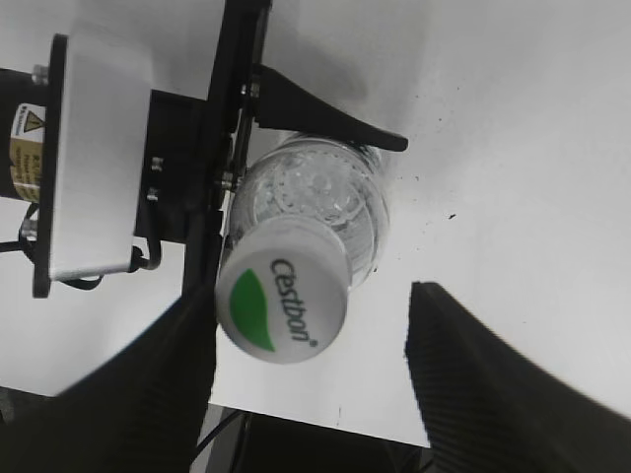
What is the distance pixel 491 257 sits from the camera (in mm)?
279

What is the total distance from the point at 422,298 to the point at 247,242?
0.042 meters

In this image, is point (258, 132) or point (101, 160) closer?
point (101, 160)

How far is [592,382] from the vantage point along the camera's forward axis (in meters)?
0.289

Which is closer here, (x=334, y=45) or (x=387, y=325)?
(x=334, y=45)

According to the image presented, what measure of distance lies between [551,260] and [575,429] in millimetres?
229

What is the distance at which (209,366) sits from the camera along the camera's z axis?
0.366 feet

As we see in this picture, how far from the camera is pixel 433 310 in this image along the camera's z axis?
0.330 feet

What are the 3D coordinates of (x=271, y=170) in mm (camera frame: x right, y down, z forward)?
(-17, -17, 173)

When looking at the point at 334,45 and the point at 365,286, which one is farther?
the point at 365,286

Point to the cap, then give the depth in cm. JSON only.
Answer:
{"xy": [283, 301], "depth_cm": 11.3}

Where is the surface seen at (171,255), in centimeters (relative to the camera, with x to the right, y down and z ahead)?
(-9.9, 2.5, 32.8)

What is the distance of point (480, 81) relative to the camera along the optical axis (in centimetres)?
25.1

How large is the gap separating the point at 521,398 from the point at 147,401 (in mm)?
56

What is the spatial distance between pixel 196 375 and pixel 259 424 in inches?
11.77

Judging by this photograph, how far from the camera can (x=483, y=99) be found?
253 millimetres

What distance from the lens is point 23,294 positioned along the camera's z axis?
1.208 ft

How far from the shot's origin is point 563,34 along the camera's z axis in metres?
0.236
